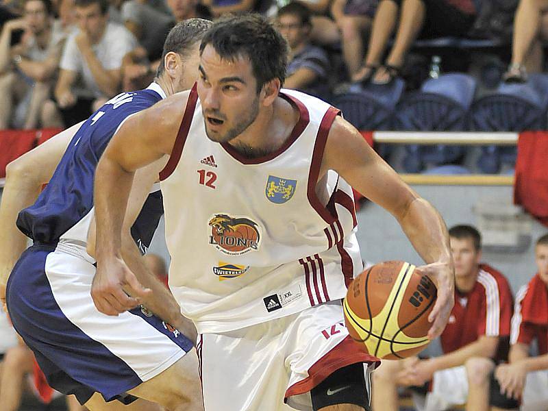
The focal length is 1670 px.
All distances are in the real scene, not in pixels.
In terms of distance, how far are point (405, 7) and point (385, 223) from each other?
1917mm

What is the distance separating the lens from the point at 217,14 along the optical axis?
1598 centimetres

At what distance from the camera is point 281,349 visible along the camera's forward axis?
20.8ft

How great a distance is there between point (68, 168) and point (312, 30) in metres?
8.12

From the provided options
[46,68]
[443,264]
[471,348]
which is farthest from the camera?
[46,68]

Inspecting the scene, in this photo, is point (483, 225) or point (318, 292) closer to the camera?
point (318, 292)

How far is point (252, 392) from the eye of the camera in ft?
21.2

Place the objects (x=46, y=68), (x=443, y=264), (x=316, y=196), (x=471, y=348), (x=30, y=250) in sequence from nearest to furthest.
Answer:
(x=443, y=264)
(x=316, y=196)
(x=30, y=250)
(x=471, y=348)
(x=46, y=68)

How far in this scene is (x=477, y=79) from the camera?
49.6 feet

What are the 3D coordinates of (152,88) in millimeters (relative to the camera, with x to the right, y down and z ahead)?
(-553, -535, 7617)

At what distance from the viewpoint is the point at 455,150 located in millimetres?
14187

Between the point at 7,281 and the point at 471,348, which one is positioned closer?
the point at 7,281

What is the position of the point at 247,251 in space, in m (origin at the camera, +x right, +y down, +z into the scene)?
(-0.10, 0.17, 6.29)

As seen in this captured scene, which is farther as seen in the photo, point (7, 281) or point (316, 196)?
point (7, 281)

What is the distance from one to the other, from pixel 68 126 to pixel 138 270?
9.44 meters

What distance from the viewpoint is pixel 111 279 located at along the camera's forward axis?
18.4 ft

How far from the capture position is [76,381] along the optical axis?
23.9 feet

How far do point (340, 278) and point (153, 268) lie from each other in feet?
23.4

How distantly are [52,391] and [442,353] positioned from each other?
10.2 ft

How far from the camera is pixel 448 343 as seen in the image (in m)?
12.5

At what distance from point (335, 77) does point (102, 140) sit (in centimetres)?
864

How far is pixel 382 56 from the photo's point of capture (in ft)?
48.6

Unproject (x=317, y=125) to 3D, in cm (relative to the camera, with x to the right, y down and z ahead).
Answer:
(15, -29, 593)
